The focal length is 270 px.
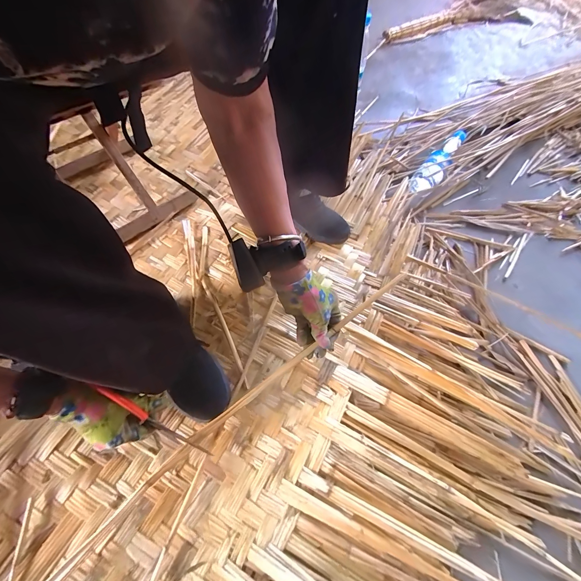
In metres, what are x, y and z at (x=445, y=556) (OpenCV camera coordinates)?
(0.194, 0.335, 0.344)

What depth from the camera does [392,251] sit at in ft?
1.930

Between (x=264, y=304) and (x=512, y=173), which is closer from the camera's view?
(x=264, y=304)

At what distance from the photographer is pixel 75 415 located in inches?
12.75

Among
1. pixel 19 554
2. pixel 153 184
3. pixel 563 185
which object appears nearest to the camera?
pixel 19 554

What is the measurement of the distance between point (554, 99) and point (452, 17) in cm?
65.4

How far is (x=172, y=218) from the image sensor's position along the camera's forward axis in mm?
620

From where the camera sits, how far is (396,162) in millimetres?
719

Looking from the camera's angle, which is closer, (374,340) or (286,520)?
(286,520)

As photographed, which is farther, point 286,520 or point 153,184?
point 153,184

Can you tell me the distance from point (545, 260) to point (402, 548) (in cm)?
75.8

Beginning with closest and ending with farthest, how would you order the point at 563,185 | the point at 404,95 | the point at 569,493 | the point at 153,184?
the point at 569,493 → the point at 153,184 → the point at 563,185 → the point at 404,95

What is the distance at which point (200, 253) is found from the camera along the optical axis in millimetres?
579

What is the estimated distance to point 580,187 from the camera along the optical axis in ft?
2.581

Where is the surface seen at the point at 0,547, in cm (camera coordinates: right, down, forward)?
(-38.1, 33.7, 36.0)

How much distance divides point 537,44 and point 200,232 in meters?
1.756

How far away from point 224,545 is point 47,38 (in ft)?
1.747

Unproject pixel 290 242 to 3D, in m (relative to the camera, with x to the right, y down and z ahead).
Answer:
(0.000, -0.062, 0.354)

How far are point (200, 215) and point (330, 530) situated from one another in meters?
0.623

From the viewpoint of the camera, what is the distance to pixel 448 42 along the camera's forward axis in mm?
1146

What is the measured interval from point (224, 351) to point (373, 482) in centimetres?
31.5

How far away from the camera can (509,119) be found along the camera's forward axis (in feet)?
2.744

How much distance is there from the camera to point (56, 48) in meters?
0.164
